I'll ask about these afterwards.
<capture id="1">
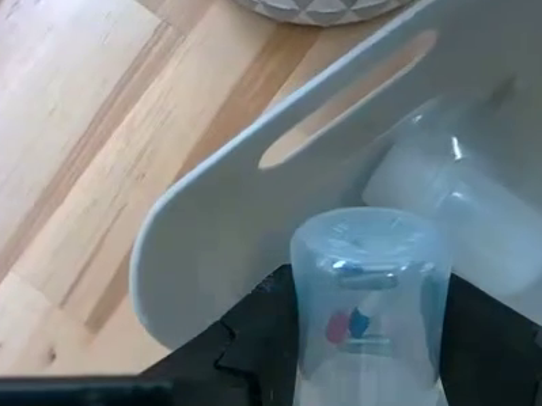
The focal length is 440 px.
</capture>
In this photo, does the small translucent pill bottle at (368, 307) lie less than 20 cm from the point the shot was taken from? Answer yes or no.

Yes.

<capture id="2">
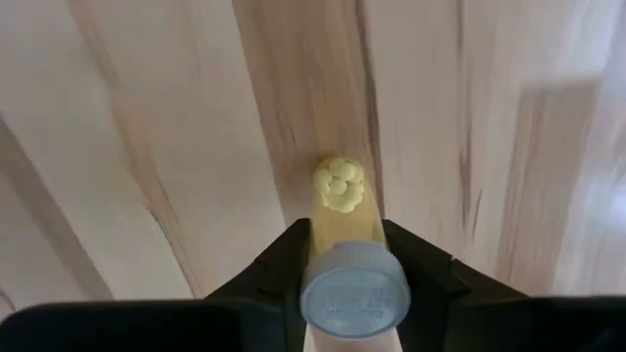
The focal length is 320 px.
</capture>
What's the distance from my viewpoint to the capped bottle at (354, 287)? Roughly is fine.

7 cm.

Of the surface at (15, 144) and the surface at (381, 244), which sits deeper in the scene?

The surface at (15, 144).

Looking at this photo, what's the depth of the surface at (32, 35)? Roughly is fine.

10 cm.

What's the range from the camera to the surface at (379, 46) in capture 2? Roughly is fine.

11 cm.

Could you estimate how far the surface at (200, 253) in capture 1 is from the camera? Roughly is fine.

12 cm.

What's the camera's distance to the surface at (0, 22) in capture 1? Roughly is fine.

20 cm.

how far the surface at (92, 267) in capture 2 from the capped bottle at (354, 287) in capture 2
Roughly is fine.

12 cm.

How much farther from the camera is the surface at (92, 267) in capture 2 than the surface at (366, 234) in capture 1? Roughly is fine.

4 cm.

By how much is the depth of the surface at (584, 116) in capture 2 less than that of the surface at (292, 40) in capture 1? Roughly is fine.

6 cm.

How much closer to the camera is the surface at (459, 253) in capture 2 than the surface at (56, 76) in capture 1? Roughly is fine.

5 cm.

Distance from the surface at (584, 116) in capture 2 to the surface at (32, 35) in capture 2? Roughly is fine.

20 cm.

